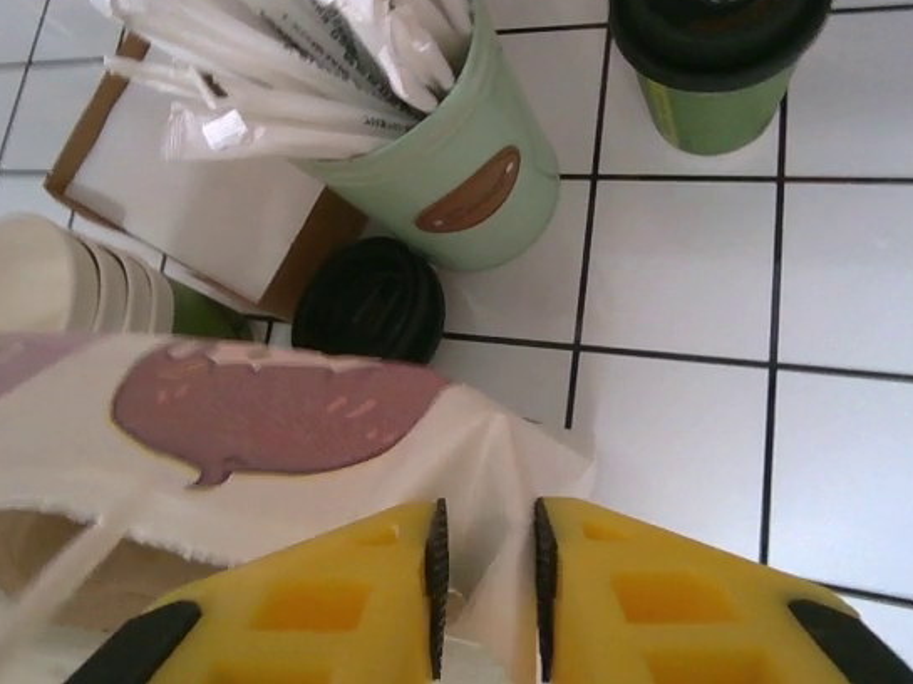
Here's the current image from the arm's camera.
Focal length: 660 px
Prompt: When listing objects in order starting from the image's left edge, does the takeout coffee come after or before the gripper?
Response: after

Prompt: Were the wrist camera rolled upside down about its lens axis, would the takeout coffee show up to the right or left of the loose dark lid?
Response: left

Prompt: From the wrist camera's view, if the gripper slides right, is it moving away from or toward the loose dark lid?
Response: away from

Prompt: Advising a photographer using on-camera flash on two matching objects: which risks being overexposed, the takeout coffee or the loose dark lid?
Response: the takeout coffee

